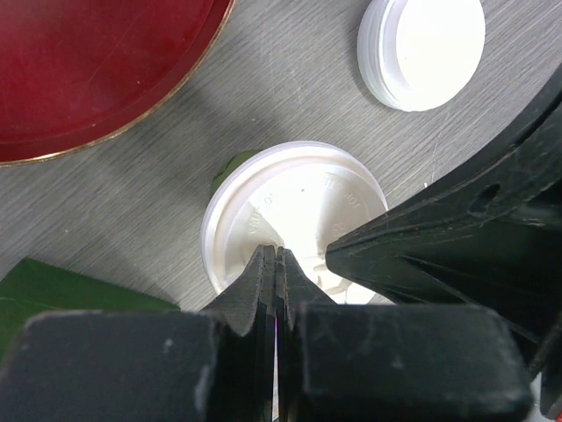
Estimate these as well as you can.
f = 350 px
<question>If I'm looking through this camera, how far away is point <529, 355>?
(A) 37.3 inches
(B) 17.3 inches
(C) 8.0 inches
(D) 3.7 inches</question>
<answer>(D) 3.7 inches</answer>
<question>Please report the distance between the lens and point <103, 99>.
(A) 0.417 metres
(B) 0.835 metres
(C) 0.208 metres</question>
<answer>(C) 0.208 metres</answer>
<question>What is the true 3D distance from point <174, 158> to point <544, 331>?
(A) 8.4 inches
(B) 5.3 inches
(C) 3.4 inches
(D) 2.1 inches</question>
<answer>(A) 8.4 inches</answer>
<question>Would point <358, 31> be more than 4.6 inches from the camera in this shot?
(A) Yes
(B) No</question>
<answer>(A) Yes</answer>
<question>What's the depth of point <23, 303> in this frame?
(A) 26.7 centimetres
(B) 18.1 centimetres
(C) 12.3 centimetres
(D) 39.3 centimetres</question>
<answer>(B) 18.1 centimetres</answer>
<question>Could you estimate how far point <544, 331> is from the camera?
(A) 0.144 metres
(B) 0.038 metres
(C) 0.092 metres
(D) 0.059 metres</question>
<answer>(C) 0.092 metres</answer>
